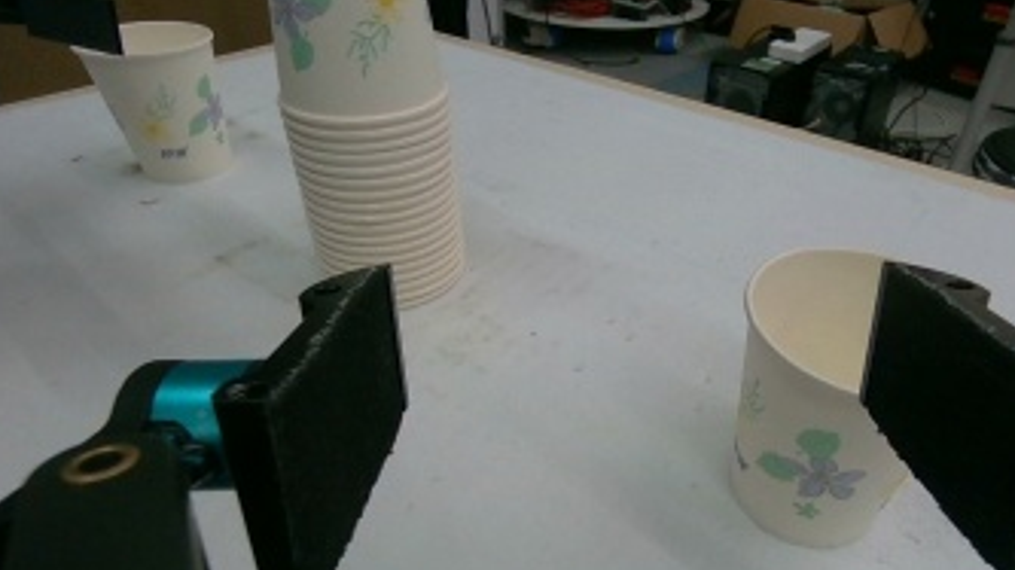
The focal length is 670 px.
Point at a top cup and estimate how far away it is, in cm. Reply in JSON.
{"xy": [355, 47], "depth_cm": 24.8}
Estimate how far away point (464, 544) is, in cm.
22.1
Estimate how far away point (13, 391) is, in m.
0.27
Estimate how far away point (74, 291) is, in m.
0.33
